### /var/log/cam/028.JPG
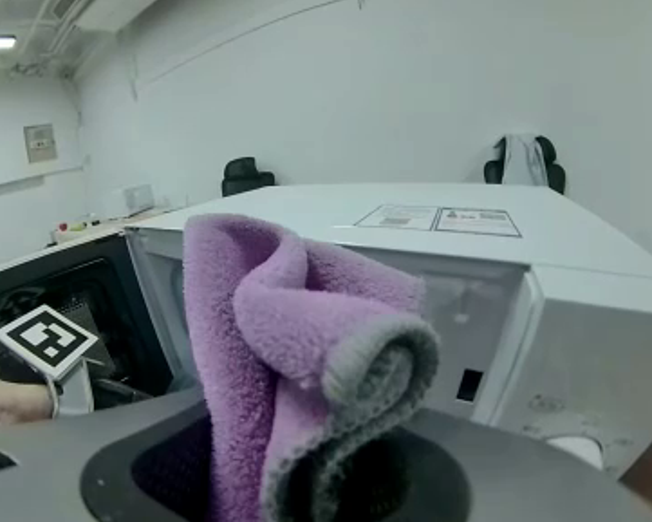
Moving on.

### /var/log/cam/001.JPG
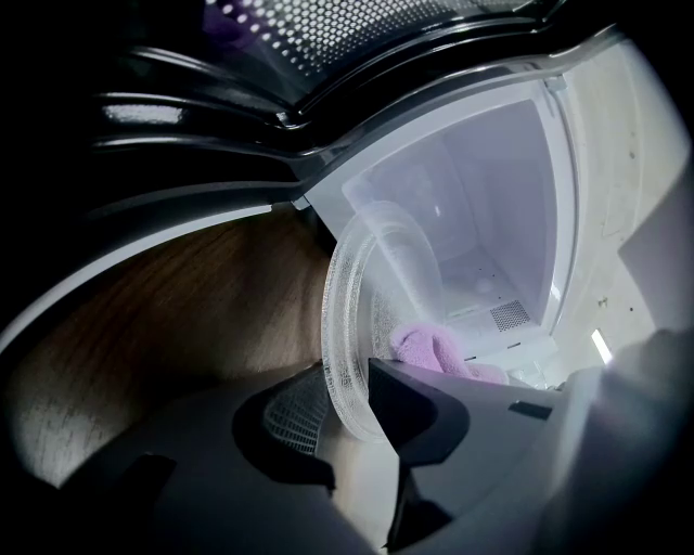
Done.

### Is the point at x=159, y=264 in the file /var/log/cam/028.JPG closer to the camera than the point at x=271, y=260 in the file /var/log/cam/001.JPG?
No

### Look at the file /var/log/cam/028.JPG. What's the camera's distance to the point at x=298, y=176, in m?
2.0 m

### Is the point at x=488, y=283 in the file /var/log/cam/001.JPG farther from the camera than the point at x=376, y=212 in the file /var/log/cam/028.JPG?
Yes

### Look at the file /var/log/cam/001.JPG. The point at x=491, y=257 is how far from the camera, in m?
0.3 m

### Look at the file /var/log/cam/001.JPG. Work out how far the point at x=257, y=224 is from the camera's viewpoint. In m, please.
0.1 m

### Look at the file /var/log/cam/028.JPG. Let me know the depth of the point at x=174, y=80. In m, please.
2.1 m

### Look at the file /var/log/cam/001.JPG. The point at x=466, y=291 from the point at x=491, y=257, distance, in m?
0.1 m

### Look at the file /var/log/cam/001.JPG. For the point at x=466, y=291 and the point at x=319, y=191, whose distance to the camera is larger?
The point at x=466, y=291

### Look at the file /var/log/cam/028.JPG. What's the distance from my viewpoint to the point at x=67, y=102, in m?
2.8 m

